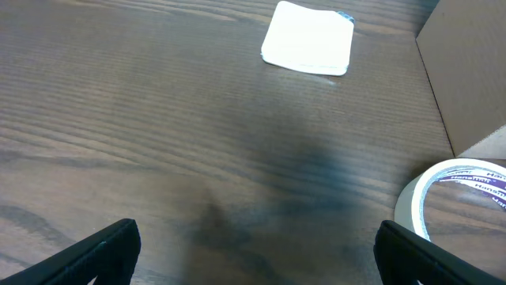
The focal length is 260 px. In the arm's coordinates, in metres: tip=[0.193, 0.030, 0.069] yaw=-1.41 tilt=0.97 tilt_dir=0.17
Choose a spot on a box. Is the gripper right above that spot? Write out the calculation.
Box: pixel (461, 39)
Where the gripper would land: (254, 257)
Gap right in the picture: about 0.156 m
Gap up in the picture: about 0.146 m
Picture right, in the arm's axes = (cos(yaw), sin(yaw)) = (cos(-1.41), sin(-1.41)) = (0.160, -0.987)
Picture up, in the arm's axes = (-sin(yaw), cos(yaw)) = (0.987, 0.160)
Move = gap right * picture right + gap up * picture up = 0.156 * (0.160, -0.987) + 0.146 * (0.987, 0.160) = (0.169, -0.131) m
Target = tip + move = (0.193, 0.030) + (0.169, -0.131) = (0.362, -0.101) m
Length of the move = sqrt(0.169^2 + (-0.131)^2) = 0.214 m
Lined up (within 0.02 m)? 0.214 >= 0.02, so no
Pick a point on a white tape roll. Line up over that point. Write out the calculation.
White tape roll: pixel (477, 173)
Where the gripper would land: (254, 257)
Gap right in the picture: about 0.149 m
Gap up in the picture: about 0.049 m
Picture right, in the arm's axes = (cos(yaw), sin(yaw)) = (cos(-1.41), sin(-1.41)) = (0.160, -0.987)
Picture up, in the arm's axes = (-sin(yaw), cos(yaw)) = (0.987, 0.160)
Move = gap right * picture right + gap up * picture up = 0.149 * (0.160, -0.987) + 0.049 * (0.987, 0.160) = (0.072, -0.139) m
Target = tip + move = (0.193, 0.030) + (0.072, -0.139) = (0.265, -0.109) m
Length of the move = sqrt(0.072^2 + (-0.139)^2) = 0.157 m
Lined up before the move (within 0.02 m)? 0.157 >= 0.02, so no
